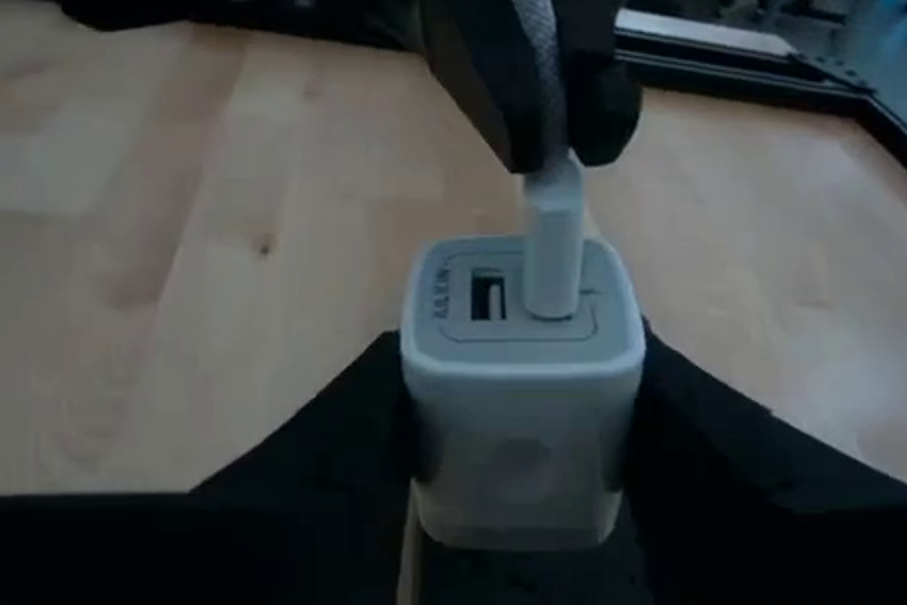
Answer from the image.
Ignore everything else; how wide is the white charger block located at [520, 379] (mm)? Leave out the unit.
29
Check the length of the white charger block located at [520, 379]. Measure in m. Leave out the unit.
0.048
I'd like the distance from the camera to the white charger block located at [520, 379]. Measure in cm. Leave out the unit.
8.2
